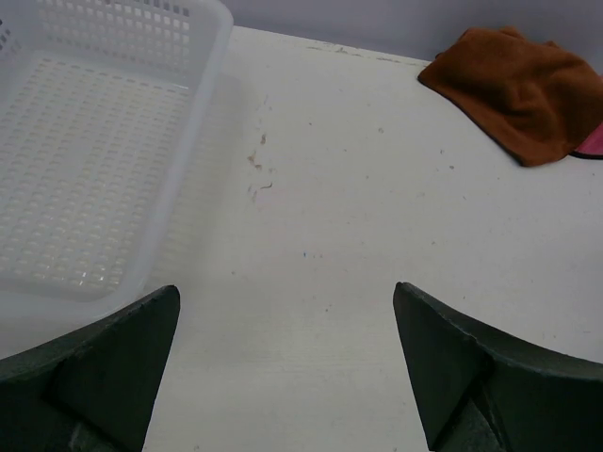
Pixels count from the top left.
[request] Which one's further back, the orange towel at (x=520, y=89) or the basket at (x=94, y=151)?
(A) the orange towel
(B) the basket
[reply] A
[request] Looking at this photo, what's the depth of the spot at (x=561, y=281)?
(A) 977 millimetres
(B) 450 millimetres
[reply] B
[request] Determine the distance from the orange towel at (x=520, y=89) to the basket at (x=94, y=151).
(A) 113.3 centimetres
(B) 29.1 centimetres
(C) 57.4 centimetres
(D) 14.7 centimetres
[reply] C
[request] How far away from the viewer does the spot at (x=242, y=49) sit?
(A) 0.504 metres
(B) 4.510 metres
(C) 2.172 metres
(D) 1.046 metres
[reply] A
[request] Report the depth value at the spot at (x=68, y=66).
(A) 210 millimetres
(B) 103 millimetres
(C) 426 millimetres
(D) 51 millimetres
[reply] C
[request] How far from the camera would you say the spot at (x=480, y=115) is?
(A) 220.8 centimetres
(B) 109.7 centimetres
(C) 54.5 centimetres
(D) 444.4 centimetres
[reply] C
